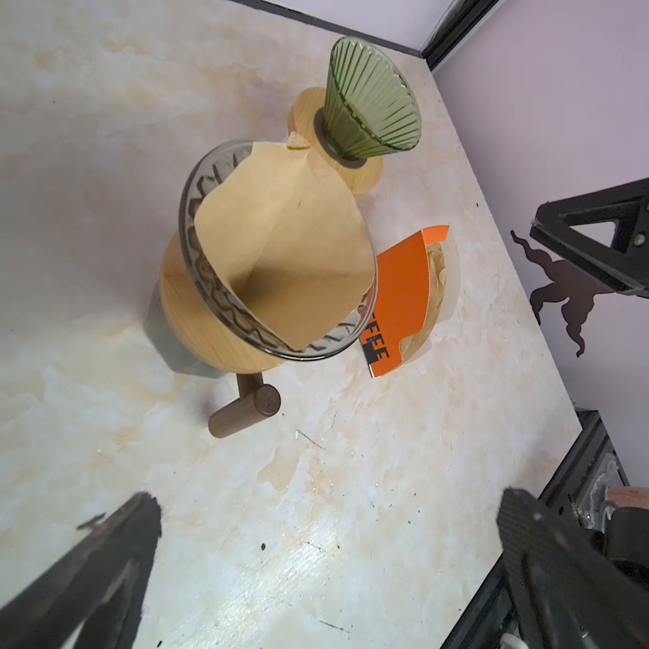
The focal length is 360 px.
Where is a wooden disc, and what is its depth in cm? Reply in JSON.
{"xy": [204, 334], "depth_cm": 19.9}
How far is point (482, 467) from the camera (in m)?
0.459
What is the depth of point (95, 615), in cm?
7.6
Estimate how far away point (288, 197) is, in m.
0.203
